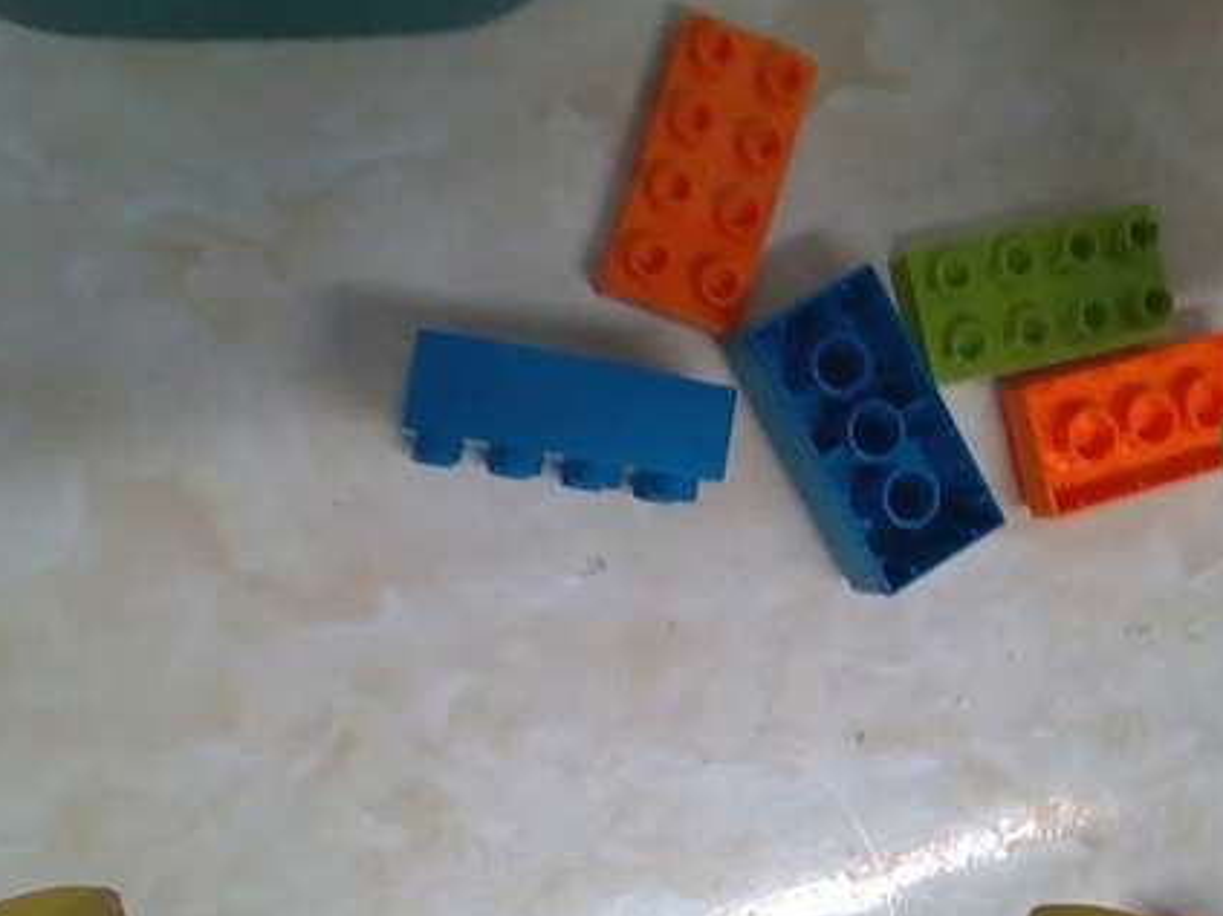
Width-wise, the orange brick near (x=738, y=88) comes in at 31 mm.
The orange brick near (x=738, y=88) appears at a camera distance of 247 mm.
In the real world, the longest dimension of the blue brick near (x=848, y=400) is about 63 mm.
The overall length of the orange brick near (x=738, y=88) works out to 65 mm.
The camera is separated from the blue brick near (x=848, y=400) by 248 mm.
Width-wise, the blue brick near (x=848, y=400) comes in at 35 mm.
